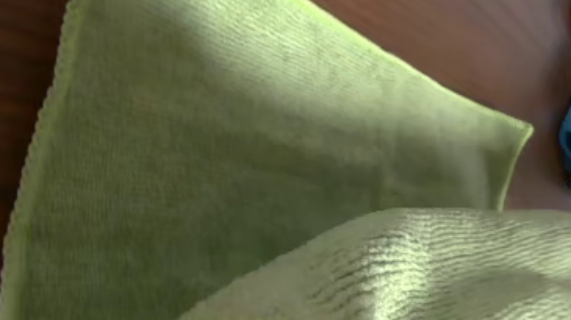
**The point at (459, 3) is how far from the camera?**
31.7 cm.

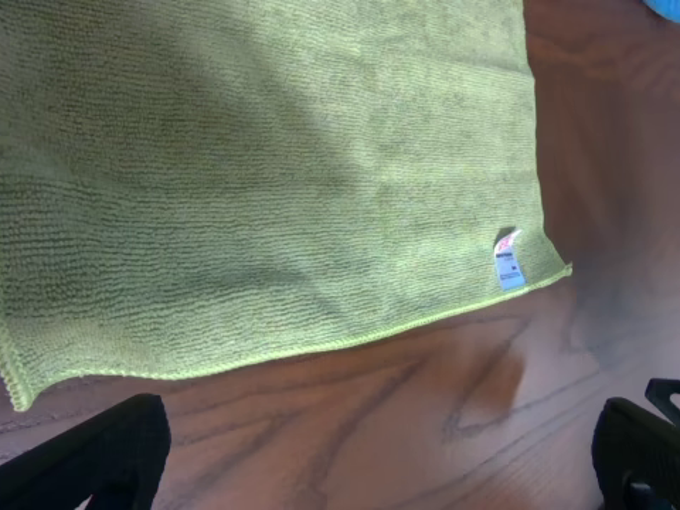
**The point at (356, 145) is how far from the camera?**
21.3 cm.

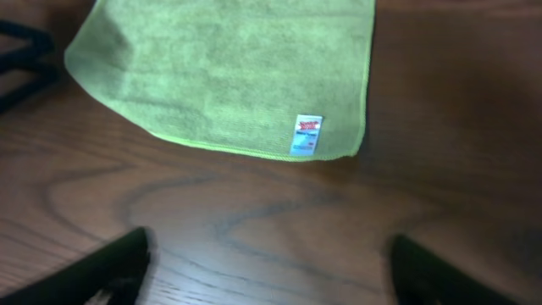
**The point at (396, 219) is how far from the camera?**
21.5 cm.

